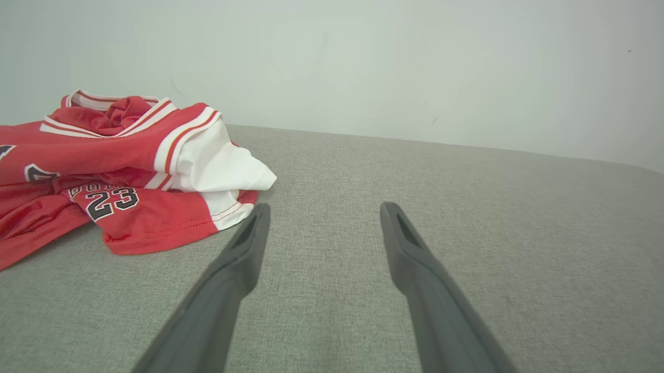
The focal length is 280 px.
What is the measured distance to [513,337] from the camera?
0.618 ft

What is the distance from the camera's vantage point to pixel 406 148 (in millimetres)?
440

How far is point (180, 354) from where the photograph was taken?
54 millimetres

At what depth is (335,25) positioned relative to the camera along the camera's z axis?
1.836ft

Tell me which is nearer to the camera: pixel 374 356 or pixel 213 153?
pixel 374 356

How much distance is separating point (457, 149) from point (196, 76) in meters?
0.548

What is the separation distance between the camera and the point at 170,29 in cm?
55.0

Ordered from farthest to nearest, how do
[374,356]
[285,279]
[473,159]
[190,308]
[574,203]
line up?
[473,159] > [574,203] > [285,279] > [374,356] > [190,308]

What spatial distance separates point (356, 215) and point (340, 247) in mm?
47

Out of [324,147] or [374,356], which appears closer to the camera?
[374,356]

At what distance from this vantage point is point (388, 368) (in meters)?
0.166

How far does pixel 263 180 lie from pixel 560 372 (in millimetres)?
270

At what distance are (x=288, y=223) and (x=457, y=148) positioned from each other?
0.348 meters

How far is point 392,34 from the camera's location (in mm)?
569

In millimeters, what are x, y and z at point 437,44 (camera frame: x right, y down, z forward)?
(216, -291, 581)

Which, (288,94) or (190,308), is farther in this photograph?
(288,94)

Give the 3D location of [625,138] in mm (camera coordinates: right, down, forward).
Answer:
(743, -122, 687)

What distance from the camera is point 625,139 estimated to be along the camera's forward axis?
68.7 centimetres

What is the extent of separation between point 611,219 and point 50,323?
54.5 centimetres

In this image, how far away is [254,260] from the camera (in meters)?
0.084

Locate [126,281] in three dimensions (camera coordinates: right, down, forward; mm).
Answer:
(-153, 71, 190)

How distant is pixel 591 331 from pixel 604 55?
0.684 metres

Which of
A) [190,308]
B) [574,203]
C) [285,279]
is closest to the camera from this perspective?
[190,308]
